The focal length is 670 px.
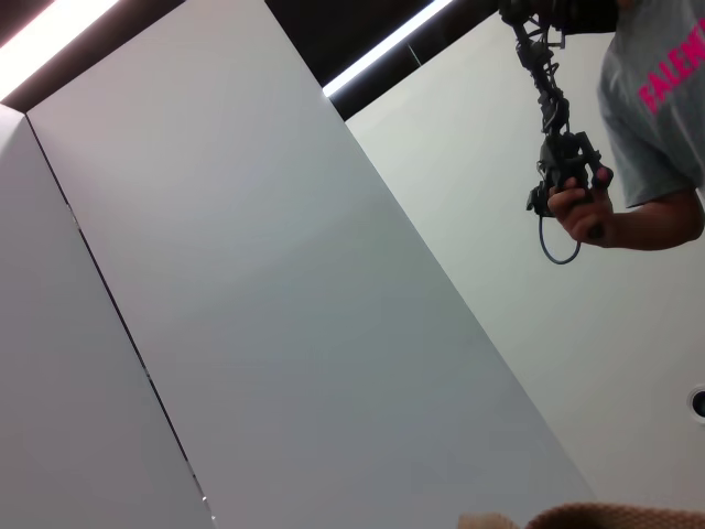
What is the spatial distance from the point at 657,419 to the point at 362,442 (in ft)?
2.778

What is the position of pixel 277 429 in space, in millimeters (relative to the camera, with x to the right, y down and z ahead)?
(-85, 201, 835)

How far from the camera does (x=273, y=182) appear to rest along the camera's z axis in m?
0.900

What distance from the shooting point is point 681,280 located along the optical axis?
1431mm

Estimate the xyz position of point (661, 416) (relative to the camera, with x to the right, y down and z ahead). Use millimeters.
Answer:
(646, 304, 1385)

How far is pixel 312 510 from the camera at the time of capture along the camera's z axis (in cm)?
80.3

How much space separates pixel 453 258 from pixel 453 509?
0.882 m

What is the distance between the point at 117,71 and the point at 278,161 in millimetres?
303

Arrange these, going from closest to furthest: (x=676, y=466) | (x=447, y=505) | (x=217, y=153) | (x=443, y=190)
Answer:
1. (x=447, y=505)
2. (x=217, y=153)
3. (x=676, y=466)
4. (x=443, y=190)

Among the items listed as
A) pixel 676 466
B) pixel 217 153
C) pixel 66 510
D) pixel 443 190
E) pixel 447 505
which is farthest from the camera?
pixel 443 190

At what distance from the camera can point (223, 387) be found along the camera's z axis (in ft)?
2.834

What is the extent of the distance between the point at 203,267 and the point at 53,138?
325 mm

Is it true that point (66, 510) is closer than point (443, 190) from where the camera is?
Yes

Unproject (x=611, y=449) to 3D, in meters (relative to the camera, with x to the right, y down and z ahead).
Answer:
(0.553, 0.377, 1.405)

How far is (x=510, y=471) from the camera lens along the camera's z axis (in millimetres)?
763

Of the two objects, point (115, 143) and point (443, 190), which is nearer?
point (115, 143)

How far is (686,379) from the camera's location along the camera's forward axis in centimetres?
138.4

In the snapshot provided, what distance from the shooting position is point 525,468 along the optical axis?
2.493ft

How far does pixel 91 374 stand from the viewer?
0.806 meters

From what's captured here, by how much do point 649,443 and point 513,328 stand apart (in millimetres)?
352

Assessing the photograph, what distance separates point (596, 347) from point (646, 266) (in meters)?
0.206

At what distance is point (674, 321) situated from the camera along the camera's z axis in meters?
1.417

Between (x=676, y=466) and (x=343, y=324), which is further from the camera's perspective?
(x=676, y=466)
